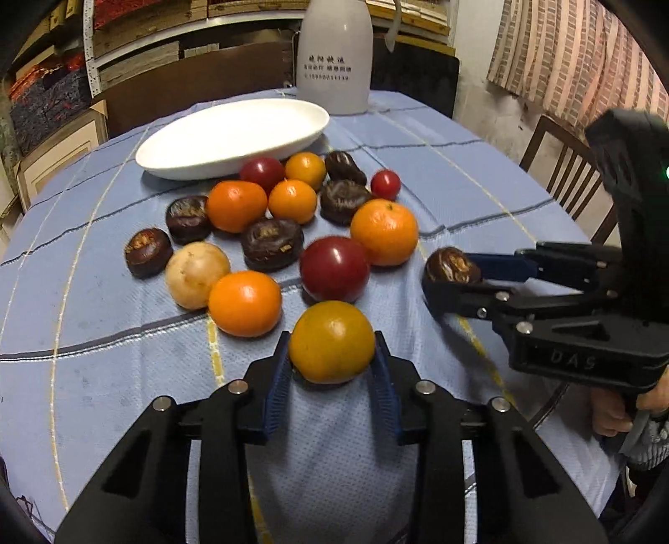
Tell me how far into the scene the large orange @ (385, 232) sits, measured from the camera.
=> 153mm
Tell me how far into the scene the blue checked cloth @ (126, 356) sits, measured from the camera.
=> 121mm
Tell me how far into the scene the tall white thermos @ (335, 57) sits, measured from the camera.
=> 309mm
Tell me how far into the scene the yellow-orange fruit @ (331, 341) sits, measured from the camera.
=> 98mm
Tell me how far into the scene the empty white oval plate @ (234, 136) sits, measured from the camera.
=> 309mm
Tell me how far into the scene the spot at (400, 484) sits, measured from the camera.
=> 91mm
